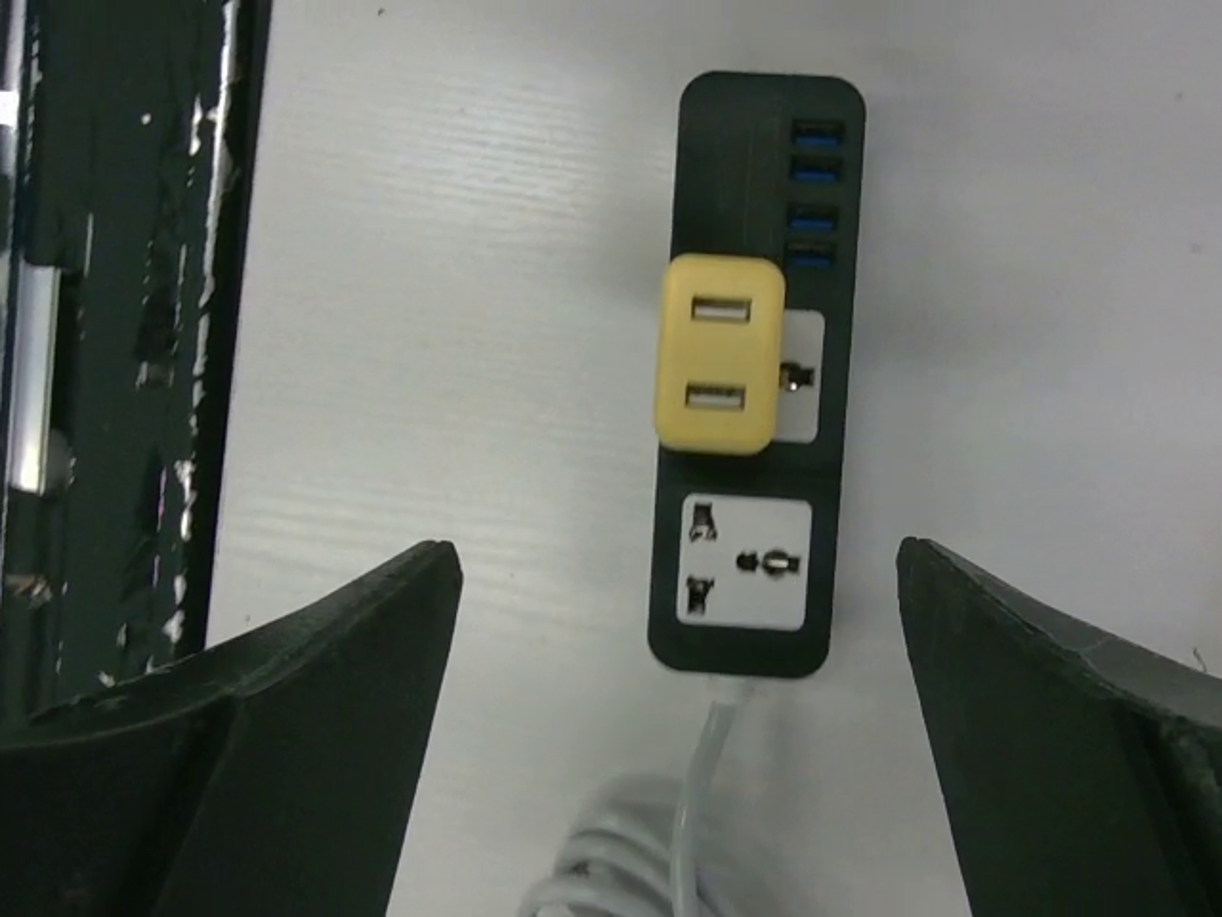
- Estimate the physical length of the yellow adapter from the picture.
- 4.0cm
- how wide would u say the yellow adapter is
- 2.5cm
